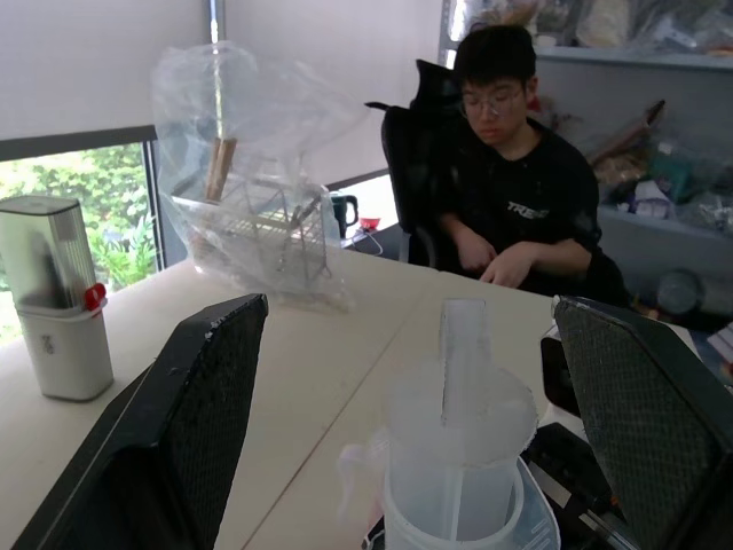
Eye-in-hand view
<question>Okay, the spot at column 29, row 91 versus the spot at column 566, row 472: which one's closer to the camera?</question>
<answer>The spot at column 566, row 472.</answer>
<question>Check whether the distance from the camera to the spot at column 564, row 408 is below 9 cm. Write 1 for yes and 0 for no.</question>
<answer>0</answer>
<question>Can you see whether the spot at column 209, row 207 or the spot at column 76, row 110 is farther from the camera?</question>
<answer>The spot at column 76, row 110.</answer>
<question>i need the depth for the spot at column 156, row 293
No need to be exact.</question>
<answer>62 cm.</answer>
<question>distance camera the spot at column 202, row 258
No need to be exact.</question>
<answer>64 cm.</answer>
<question>Find the real distance, not the image one, between the spot at column 566, row 472 and the spot at column 156, row 293. No need to be exact.</question>
<answer>58 cm.</answer>
